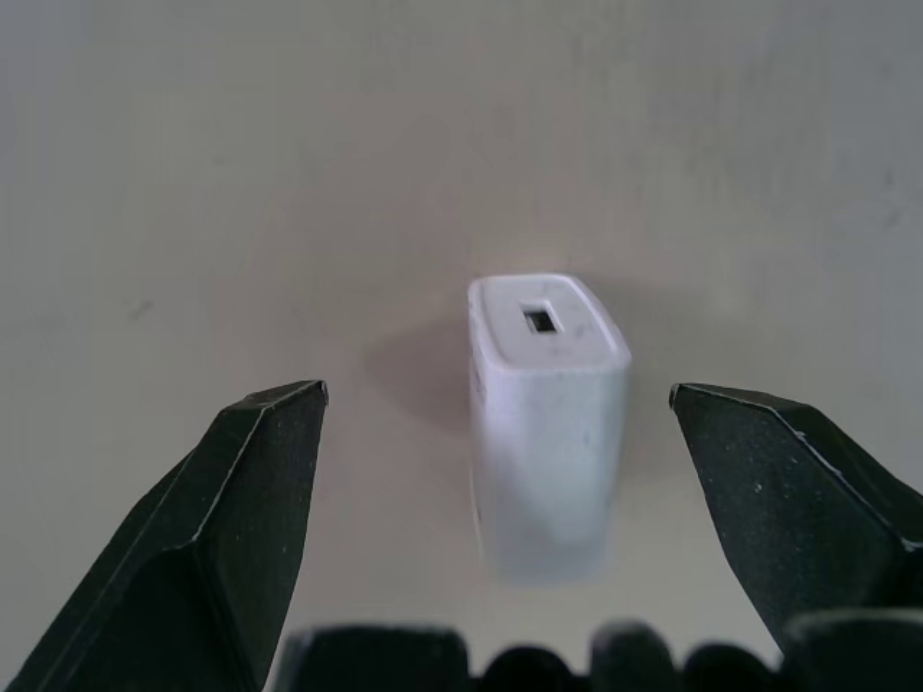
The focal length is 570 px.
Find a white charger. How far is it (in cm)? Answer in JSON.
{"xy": [550, 352], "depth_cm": 8.7}
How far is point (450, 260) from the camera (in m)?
0.120
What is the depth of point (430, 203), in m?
0.115
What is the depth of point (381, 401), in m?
0.128
